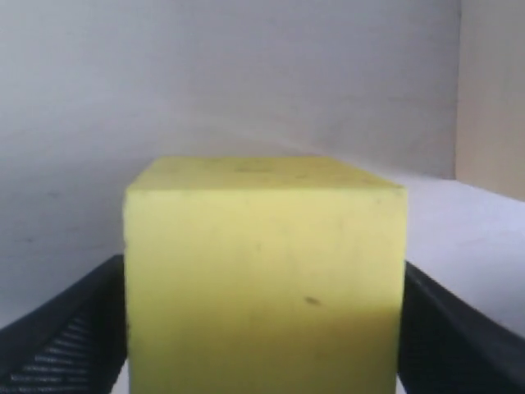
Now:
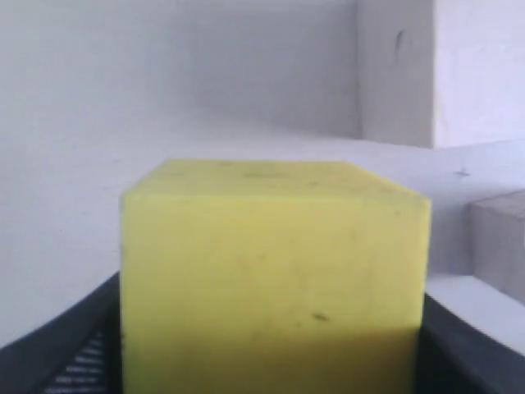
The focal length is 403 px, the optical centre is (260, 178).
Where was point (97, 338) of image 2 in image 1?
on the gripper
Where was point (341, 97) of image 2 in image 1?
[431, 108]
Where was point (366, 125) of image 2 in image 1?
[470, 158]
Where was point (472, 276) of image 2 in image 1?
out of view
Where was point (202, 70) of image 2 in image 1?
[203, 47]
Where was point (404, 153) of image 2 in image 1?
[518, 203]
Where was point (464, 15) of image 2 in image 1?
out of view
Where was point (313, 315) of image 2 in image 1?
moved
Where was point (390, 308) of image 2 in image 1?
moved
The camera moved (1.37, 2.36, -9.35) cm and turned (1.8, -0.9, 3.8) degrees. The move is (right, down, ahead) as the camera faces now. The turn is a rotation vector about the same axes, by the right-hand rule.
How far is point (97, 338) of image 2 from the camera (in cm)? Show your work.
In image 1: it moves with the camera, so can't triangulate
Estimated depth: about 7.7 cm
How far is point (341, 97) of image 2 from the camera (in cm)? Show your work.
In image 1: (431, 108)
Lens distortion: small
Without the rotation = (431, 108) rotated by (-1.8, 0.9, -3.8) degrees = (433, 109)
Disparity in x = 433 - 341 = 92 px
Pixels from centre = 433 - 260 = 173 px
Depth = (focal length * move right - pixels from centre * move ahead) / disparity = (403 * 1.37 - 173 * (-9.35)) / 92 = (552.11 - (-1617.55)) / 92 = 2169.66 / 92 = 23.6 cm
